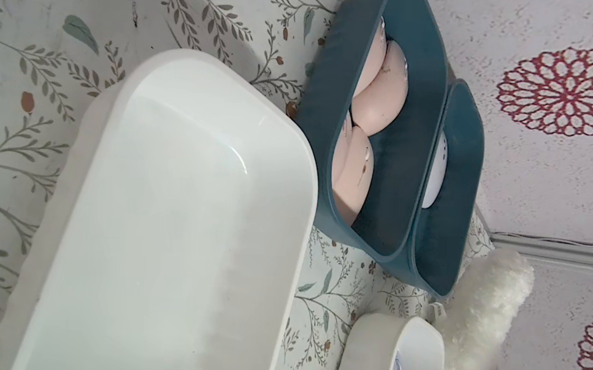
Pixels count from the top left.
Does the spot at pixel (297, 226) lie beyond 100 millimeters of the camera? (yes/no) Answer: Yes.
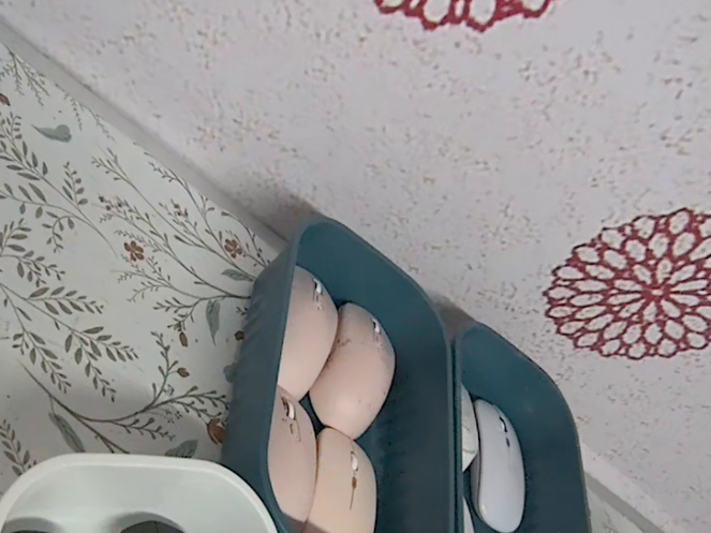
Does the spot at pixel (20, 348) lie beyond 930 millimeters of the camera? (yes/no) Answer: No.
